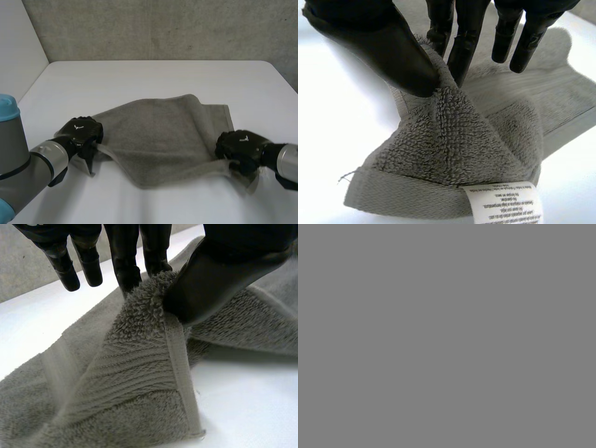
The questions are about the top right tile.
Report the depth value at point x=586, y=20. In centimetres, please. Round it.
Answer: Roughly 58 cm
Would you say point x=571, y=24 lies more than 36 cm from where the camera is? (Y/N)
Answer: Y
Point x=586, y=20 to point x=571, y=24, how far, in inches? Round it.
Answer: Roughly 3 in
